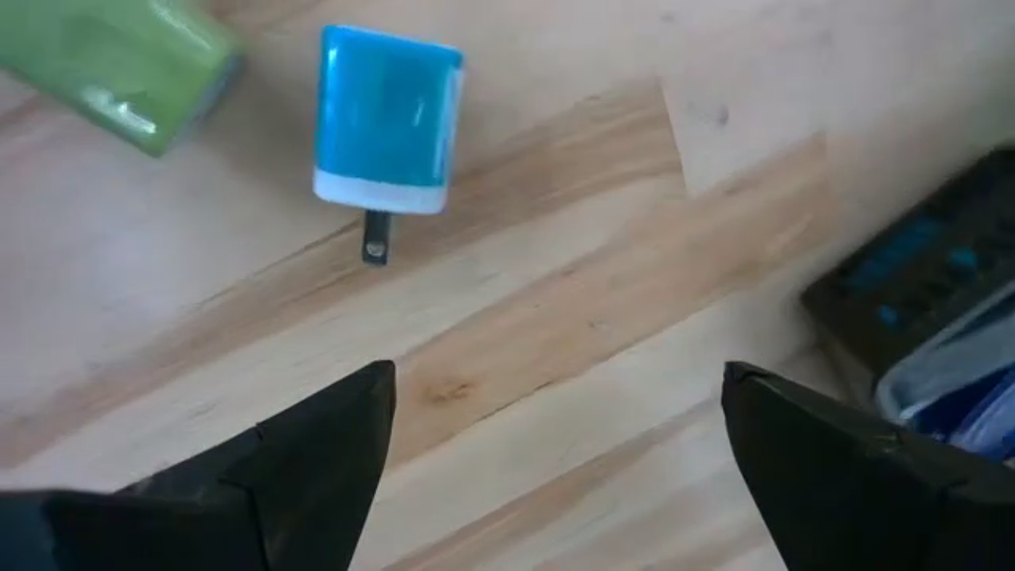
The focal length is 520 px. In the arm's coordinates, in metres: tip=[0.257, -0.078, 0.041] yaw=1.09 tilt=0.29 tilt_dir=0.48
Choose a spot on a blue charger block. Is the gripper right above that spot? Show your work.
Blue charger block: at (389, 95)
Going straight down, the gripper lands at: (502, 267)
Error right in the picture ≈ -0.029 m
Error up in the picture ≈ 0.055 m
Picture right, in the arm's axes = (cos(yaw), sin(yaw)) = (cos(1.09), sin(1.09)) = (0.462, 0.887)
Picture up, in the arm's axes = (-sin(yaw), cos(yaw)) = (-0.887, 0.462)
Move = error right × picture right + error up × picture up = -0.029 × (0.462, 0.887) + 0.055 × (-0.887, 0.462) = (-0.062, 0.000) m
Target = tip + move = (0.257, -0.078) + (-0.062, 0.000) = (0.195, -0.078) m
Length of the move = √((-0.062)² + 0.000²) = 0.062 m
Lined up (within 0.02 m)? 0.062 ≥ 0.02, so no
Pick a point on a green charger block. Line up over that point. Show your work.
Green charger block: at (132, 57)
Going straight down, the gripper lands at: (502, 267)
Error right in the picture ≈ -0.071 m
Error up in the picture ≈ 0.062 m
Picture right, in the arm's axes = (cos(yaw), sin(yaw)) = (cos(1.09), sin(1.09)) = (0.462, 0.887)
Picture up, in the arm's axes = (-sin(yaw), cos(yaw)) = (-0.887, 0.462)
Move = error right × picture right + error up × picture up = -0.071 × (0.462, 0.887) + 0.062 × (-0.887, 0.462) = (-0.088, -0.034) m
Target = tip + move = (0.257, -0.078) + (-0.088, -0.034) = (0.169, -0.112) m
Length of the move = √((-0.088)² + (-0.034)²) = 0.094 m
Lined up before moving (within 0.02 m)? 0.094 ≥ 0.02, so no
